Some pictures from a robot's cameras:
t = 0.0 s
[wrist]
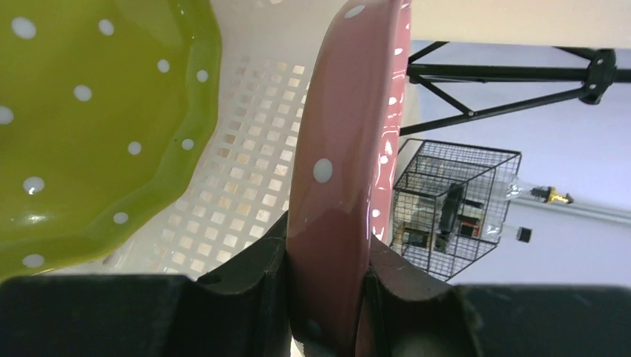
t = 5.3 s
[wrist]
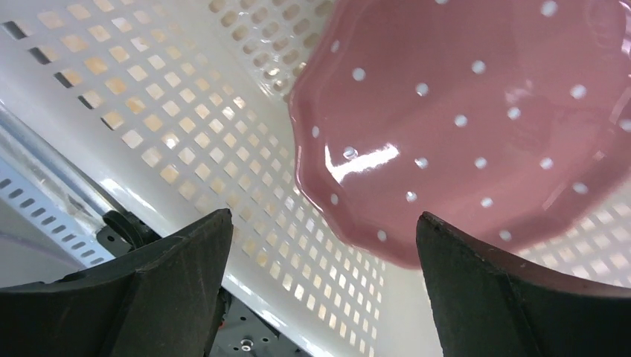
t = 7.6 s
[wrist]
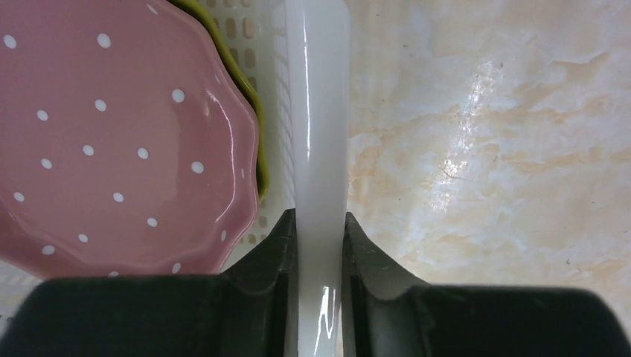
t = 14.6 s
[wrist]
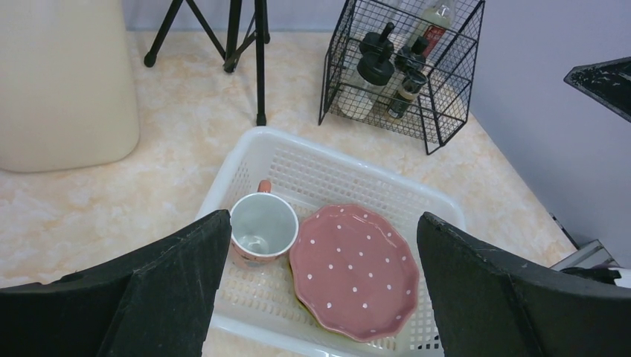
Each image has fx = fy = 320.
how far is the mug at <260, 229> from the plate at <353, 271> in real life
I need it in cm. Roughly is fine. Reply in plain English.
That's roughly 15 centimeters.
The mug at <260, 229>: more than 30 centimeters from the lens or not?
yes
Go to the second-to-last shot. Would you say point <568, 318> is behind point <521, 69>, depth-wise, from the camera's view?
no
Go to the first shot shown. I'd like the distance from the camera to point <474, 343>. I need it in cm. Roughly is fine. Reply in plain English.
About 3 centimeters from the camera.
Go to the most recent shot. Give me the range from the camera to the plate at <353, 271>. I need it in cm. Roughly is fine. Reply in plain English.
46 centimeters, roughly.
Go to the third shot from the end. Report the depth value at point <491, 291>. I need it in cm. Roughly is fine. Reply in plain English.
Its depth is about 8 centimeters.
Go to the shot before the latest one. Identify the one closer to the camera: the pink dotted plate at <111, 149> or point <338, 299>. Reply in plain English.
Point <338, 299> is closest.
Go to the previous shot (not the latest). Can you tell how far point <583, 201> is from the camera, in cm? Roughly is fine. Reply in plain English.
About 21 centimeters.
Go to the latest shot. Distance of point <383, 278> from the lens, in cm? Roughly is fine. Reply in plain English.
Around 47 centimeters.
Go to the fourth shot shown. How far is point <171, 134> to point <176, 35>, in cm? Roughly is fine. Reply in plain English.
approx 26 centimeters
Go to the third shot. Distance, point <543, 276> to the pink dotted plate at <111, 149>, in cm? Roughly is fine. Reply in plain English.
It comes to 31 centimeters.
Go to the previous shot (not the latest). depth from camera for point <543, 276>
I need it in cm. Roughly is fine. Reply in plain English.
About 24 centimeters from the camera.
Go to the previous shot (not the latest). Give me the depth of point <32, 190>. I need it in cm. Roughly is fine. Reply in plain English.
I'd say 19 centimeters.
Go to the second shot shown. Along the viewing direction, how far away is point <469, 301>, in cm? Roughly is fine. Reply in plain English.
Roughly 9 centimeters from the viewpoint.
